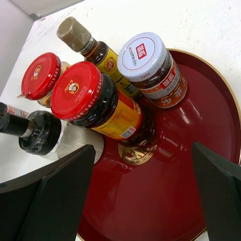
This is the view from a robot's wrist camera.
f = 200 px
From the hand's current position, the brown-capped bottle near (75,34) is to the left.
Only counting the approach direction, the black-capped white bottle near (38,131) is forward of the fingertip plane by 0.067 m.
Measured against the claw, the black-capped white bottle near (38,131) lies left.
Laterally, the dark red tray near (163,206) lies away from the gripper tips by 0.024 m right.
